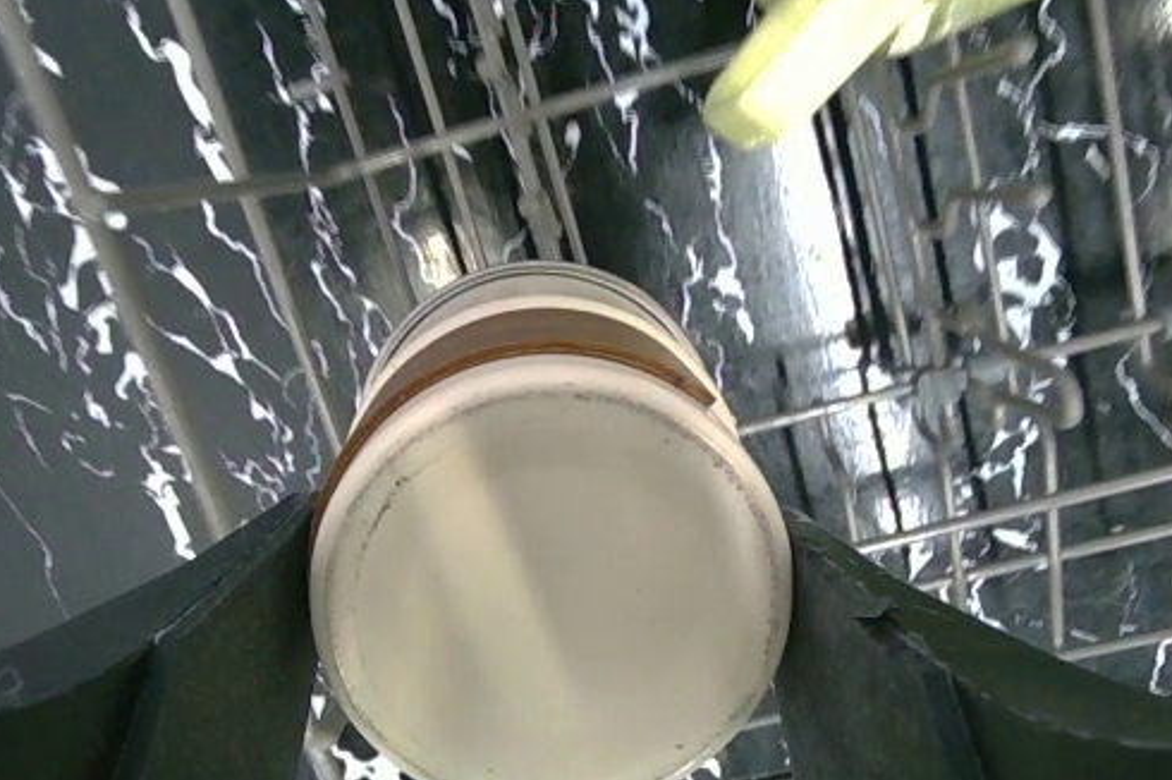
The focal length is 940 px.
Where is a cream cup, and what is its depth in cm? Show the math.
Pixel: (556, 649)
Endpoints: (320, 658), (739, 443)
Apparent span = √((739 - 320)² + (658 - 443)²) = 471 px
True span ≈ 6.4 cm
Depth = focal length · true span / apparent span = 940 · 6.4 / 471 = 12.8 cm
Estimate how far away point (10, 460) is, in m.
0.359
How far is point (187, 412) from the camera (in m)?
0.347
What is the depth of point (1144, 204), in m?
0.296
